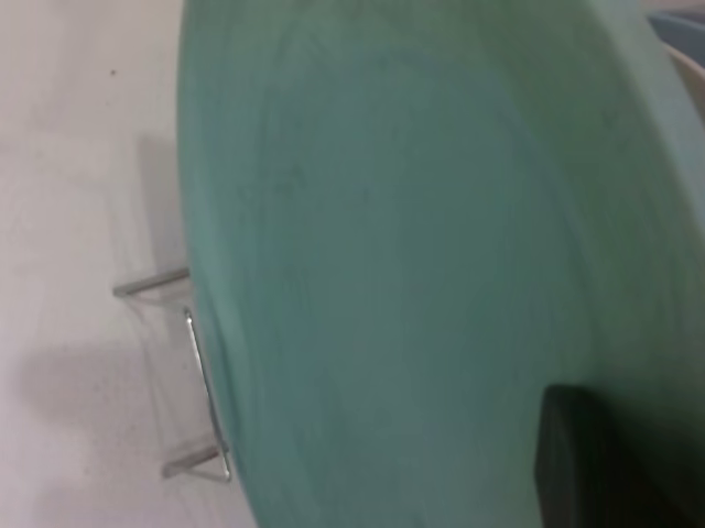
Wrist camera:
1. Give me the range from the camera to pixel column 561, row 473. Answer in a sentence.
The camera is 10.4 cm from pixel column 561, row 473.
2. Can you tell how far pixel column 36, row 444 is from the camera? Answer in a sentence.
Its depth is about 29.8 cm.
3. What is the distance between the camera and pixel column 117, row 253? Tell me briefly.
Roughly 32.2 cm.
